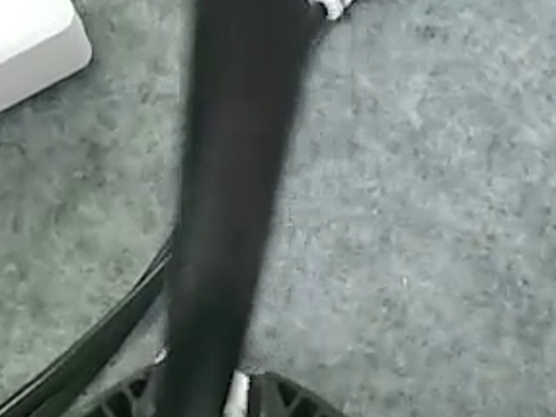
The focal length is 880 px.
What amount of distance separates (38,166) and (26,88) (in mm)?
16

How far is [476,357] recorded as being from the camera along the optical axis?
6.84 inches

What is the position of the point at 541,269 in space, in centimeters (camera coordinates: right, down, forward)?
(5.3, 1.2, 17.9)

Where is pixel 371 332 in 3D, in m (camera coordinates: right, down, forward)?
(0.018, 0.024, 0.174)

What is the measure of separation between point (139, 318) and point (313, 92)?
0.059m

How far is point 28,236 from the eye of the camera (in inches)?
6.89

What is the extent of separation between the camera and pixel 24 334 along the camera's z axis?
170 mm

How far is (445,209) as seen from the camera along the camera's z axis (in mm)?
181

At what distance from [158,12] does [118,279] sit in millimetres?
58

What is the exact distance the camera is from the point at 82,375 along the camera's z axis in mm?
169

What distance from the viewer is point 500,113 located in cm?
18.8

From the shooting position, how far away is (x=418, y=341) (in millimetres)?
174

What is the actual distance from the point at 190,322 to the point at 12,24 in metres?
0.081

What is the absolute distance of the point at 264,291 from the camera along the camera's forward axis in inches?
6.88

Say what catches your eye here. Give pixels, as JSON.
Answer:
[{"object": "thick black cord", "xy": [240, 84]}]
